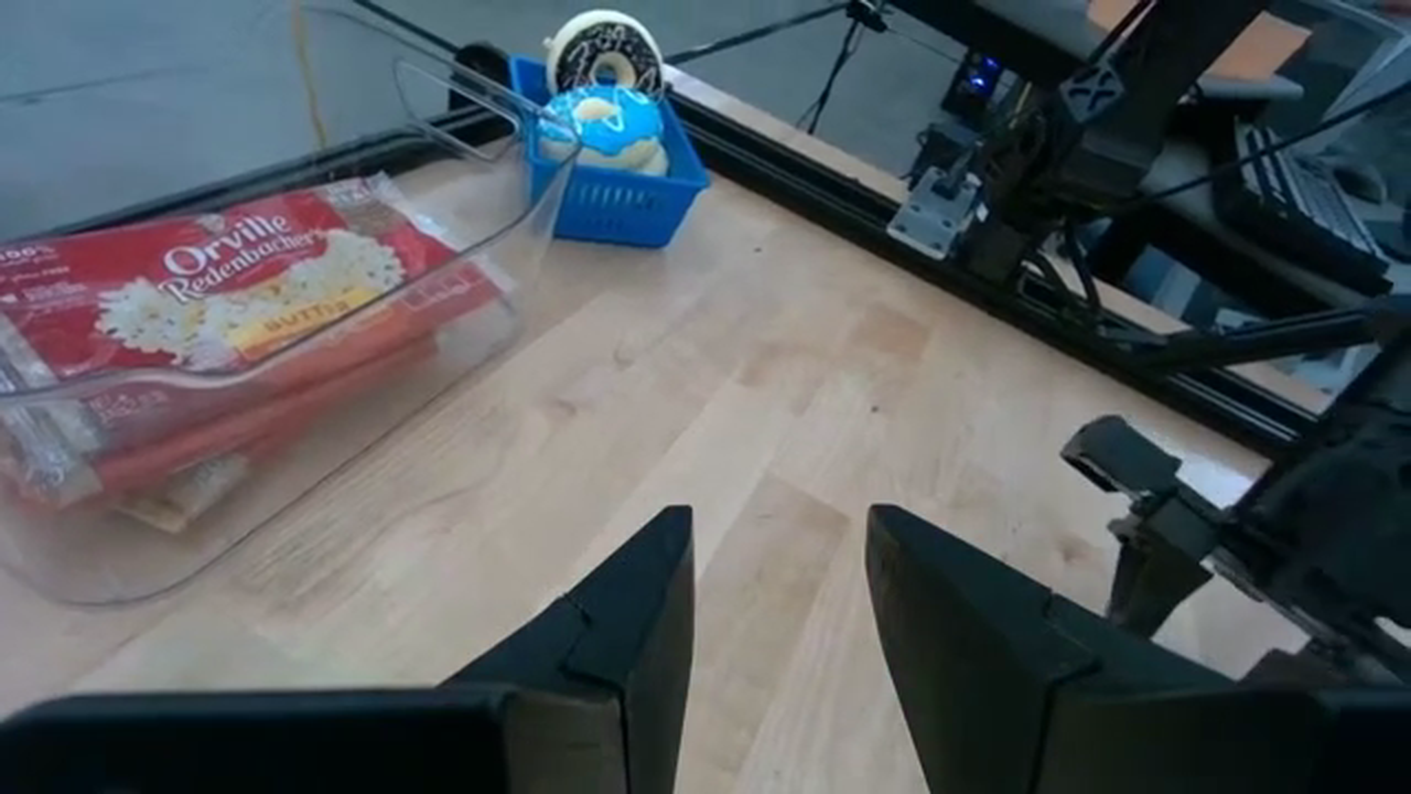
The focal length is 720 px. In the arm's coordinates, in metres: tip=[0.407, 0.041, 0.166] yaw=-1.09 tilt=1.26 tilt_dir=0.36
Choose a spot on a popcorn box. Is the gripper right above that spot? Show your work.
Popcorn box: at (243, 287)
Spot straight below the gripper: below the picture
Offset right in the picture ≈ -0.167 m
Offset up in the picture ≈ 0.175 m
Picture right, in the arm's axes = (cos(yaw), sin(yaw)) = (cos(-1.09), sin(-1.09)) = (0.462, -0.887)
Picture up, in the arm's axes = (-sin(yaw), cos(yaw)) = (0.887, 0.462)
Move = offset right × picture right + offset up × picture up = -0.167 × (0.462, -0.887) + 0.175 × (0.887, 0.462) = (0.078, 0.229) m
Goal = tip + move = (0.407, 0.041) + (0.078, 0.229) = (0.485, 0.270) m
Length of the move = √(0.078² + 0.229²) = 0.242 m
Lined up (within 0.02 m)? 0.242 ≥ 0.02, so no
